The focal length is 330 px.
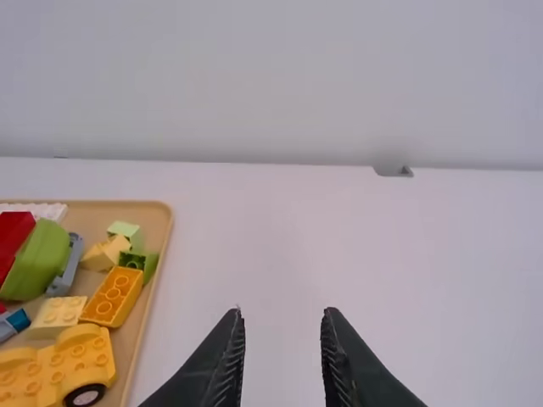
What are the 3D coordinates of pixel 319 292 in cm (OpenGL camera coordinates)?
(4.5, -9.6, -36.7)

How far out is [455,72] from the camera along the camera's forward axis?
52.0 centimetres

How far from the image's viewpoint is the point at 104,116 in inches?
21.04

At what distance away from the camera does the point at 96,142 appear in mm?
562

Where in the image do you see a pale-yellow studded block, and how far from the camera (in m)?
(58,312), 0.303 m

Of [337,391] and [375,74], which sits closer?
[337,391]

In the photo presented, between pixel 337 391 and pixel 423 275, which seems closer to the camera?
pixel 337 391

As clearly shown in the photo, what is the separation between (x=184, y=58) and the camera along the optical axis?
0.485 metres

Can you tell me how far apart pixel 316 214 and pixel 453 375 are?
0.248m

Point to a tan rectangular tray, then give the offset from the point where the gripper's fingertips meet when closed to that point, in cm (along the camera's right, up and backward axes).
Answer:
[161,222], offset (-15.5, 1.4, -34.1)

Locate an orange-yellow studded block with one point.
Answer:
(114, 298)

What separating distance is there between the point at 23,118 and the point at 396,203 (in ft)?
1.991

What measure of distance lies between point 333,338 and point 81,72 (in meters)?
0.565

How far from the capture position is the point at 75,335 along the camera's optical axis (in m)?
0.277

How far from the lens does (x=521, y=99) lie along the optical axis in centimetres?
55.5

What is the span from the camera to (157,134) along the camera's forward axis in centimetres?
55.9

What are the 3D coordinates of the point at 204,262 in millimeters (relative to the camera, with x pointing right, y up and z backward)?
(-87, -66, -390)

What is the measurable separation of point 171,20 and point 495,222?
54.6 cm

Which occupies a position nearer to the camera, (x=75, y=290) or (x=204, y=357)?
(x=204, y=357)

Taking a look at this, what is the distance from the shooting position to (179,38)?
0.469 metres
